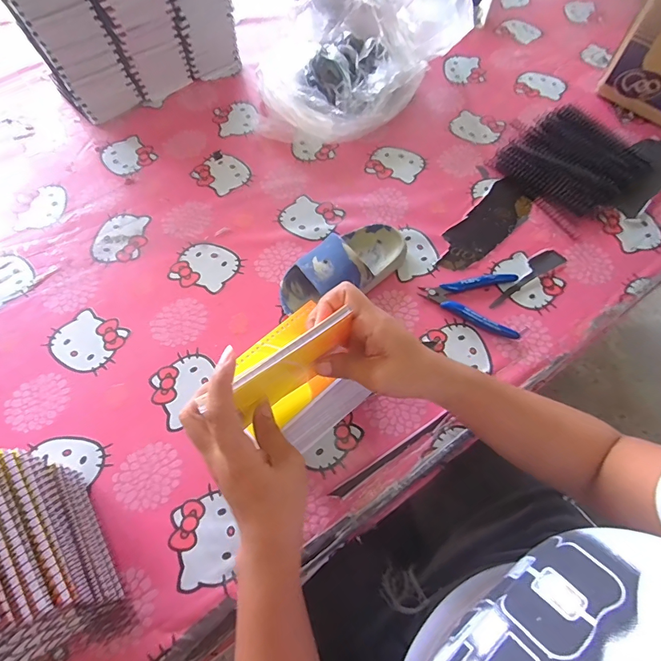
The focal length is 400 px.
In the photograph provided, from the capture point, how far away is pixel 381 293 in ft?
1.638

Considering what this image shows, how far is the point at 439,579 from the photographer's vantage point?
445 mm

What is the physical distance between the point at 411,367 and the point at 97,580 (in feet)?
1.034

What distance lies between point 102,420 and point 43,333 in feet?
0.473

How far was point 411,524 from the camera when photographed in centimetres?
53.7

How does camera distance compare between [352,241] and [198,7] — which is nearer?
[352,241]

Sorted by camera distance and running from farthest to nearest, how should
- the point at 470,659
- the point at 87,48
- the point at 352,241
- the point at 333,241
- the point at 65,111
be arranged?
the point at 65,111 > the point at 87,48 > the point at 352,241 > the point at 333,241 > the point at 470,659

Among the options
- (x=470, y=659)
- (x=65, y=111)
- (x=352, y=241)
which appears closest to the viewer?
(x=470, y=659)

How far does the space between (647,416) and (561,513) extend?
3.616 ft

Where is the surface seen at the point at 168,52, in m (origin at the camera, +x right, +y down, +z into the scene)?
(-0.257, -0.442, 0.632)

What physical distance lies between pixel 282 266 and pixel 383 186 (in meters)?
0.198

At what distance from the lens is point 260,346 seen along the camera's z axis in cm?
39.1

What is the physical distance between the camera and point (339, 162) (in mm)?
605

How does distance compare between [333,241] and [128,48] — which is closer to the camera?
[333,241]

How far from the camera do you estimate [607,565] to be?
229mm

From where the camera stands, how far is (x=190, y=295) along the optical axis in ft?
1.638

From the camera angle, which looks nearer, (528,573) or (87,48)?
(528,573)

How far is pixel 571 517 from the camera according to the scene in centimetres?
44.3

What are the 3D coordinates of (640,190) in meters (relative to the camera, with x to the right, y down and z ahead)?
(0.439, -0.199, 0.564)

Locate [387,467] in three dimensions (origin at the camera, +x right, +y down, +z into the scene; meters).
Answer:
(0.058, 0.139, 0.403)

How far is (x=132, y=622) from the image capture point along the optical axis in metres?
0.343

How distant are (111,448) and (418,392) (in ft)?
1.060

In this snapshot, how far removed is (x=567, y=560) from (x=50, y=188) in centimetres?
73.8
